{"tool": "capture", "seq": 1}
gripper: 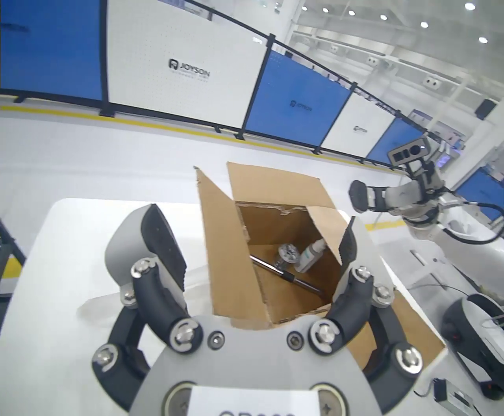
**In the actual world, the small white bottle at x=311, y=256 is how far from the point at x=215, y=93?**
Roughly 2.19 m

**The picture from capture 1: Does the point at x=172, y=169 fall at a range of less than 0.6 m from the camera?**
No

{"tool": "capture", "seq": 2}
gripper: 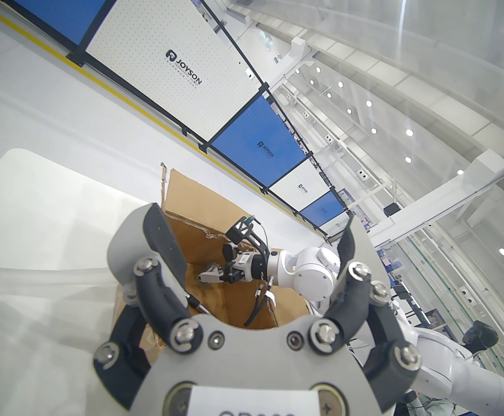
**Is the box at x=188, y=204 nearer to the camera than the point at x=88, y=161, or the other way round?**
The box at x=188, y=204

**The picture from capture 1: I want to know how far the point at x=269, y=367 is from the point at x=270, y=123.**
Roughly 2.77 m

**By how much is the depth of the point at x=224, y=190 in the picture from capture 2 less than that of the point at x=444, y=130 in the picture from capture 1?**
2.75 m

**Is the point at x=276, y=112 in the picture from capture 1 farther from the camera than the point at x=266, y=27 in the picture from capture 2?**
No

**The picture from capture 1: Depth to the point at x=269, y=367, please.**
Roughly 0.05 m

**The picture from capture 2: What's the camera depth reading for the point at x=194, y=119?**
Roughly 2.22 m

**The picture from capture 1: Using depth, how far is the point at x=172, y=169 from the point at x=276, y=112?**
Roughly 1.63 m

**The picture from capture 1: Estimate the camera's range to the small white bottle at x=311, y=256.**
Roughly 0.46 m

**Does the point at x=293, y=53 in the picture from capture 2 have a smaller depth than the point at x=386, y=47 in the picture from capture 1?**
No

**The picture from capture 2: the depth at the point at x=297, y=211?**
Roughly 4.47 m

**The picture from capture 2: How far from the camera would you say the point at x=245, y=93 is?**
Roughly 2.17 m

